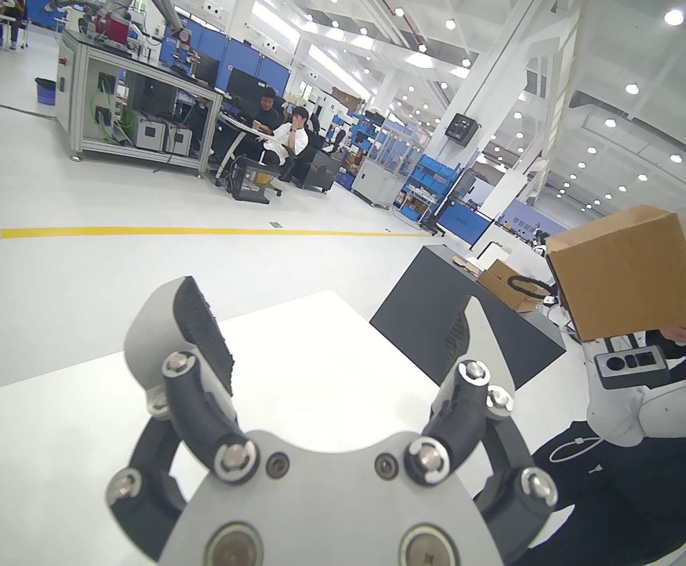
What's the depth to the point at <310, 372>? I need it in m. Answer in JSON.
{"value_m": 0.63}
what depth is the point at <184, 332> at
I need it in m. Answer in JSON.
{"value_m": 0.08}
Find the depth of the point at <574, 409>. I need it in m. Answer in JSON.
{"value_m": 2.63}
Tell me how far it is between the point at <462, 103> and the point at <98, 126>. I need it in m. Answer in JSON.
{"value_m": 6.39}
Tell me the depth offset from the point at <56, 261> to the point at <98, 126>. I need it in m. Answer in JSON.
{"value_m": 0.78}
depth of the point at <364, 407>
I need it in m. Answer in JSON.
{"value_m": 0.61}
